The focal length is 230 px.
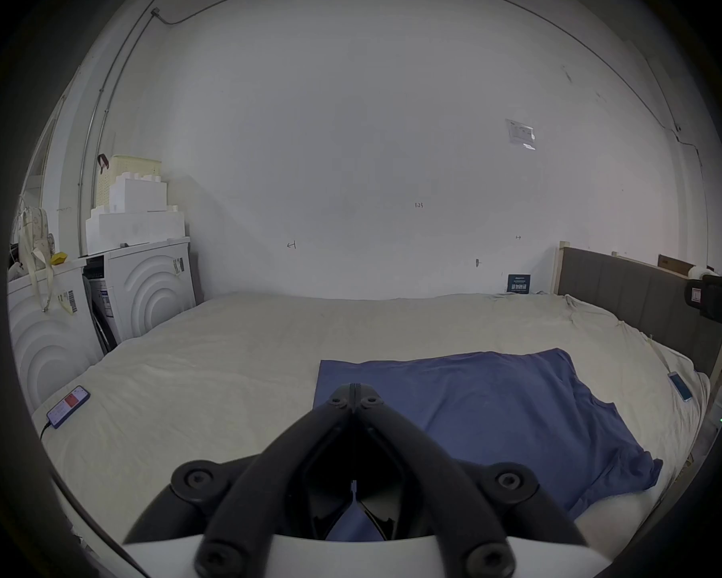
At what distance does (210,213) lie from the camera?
105.7 cm

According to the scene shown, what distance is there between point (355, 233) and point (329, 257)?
18.0cm

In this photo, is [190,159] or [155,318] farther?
[190,159]

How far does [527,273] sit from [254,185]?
1.610 m

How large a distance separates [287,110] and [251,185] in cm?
45.6

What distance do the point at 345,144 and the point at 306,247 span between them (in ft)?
1.835

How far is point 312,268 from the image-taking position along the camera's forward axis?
113.1 cm

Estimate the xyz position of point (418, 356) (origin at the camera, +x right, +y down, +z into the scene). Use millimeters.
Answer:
(152, 179, 574)

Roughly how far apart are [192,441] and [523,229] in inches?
62.15

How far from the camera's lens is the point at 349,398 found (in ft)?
0.312

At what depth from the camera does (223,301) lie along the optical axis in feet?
3.147

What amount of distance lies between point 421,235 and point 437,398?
0.839 metres

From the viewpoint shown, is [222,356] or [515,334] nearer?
[222,356]

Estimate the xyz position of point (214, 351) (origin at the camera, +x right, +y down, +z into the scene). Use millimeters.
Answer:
(-415, 180, 543)

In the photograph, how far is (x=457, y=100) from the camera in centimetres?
87.8

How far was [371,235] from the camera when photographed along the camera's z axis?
1.084 m

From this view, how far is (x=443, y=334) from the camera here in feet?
2.283

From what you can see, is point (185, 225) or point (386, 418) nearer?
point (386, 418)

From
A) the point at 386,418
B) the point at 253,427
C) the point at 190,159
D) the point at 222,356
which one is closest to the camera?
the point at 386,418

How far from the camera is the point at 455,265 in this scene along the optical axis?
1.116 meters

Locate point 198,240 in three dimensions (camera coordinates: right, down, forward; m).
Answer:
(-0.958, -0.287, 1.097)

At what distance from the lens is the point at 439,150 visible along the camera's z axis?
0.966m

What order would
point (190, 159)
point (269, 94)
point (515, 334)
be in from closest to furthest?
point (515, 334) < point (269, 94) < point (190, 159)
